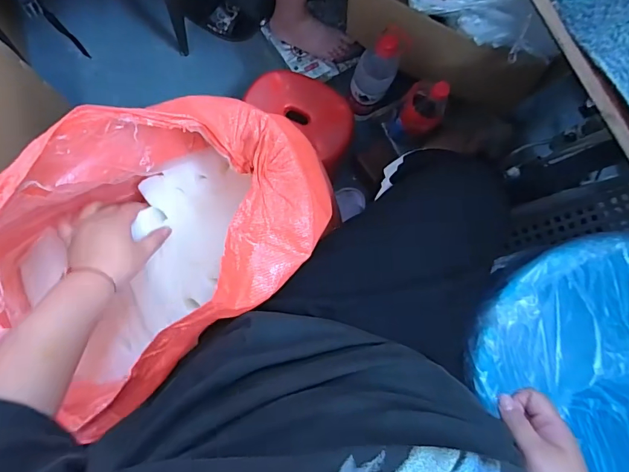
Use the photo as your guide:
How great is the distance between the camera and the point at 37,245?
0.551 m

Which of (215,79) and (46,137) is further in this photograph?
(215,79)

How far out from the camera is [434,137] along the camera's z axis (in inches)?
38.37

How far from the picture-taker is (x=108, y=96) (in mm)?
994

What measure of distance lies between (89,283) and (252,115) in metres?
0.270

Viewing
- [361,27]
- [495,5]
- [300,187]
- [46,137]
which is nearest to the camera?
[46,137]

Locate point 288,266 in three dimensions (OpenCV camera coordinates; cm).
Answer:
(-3.2, 3.3, 48.7)

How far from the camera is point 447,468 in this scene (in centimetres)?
31.5

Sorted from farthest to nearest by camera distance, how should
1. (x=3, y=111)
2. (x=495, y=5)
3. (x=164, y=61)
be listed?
(x=164, y=61), (x=495, y=5), (x=3, y=111)

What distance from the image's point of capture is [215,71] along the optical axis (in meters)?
1.091

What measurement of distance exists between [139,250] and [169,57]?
74.4 cm

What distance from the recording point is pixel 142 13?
1066mm

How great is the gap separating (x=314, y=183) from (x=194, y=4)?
2.856 ft

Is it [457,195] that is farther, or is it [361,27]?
[361,27]

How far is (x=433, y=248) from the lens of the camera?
1.786ft

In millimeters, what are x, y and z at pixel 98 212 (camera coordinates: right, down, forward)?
(-280, -31, 527)

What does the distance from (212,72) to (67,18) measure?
1.271 feet

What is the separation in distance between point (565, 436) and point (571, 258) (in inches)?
8.16

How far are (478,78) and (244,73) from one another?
0.572 meters

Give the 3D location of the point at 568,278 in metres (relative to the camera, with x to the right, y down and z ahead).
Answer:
(0.306, 0.049, 0.556)

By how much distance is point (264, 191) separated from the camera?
484 millimetres

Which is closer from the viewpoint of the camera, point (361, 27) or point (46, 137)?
point (46, 137)

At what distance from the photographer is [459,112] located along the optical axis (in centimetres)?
94.9
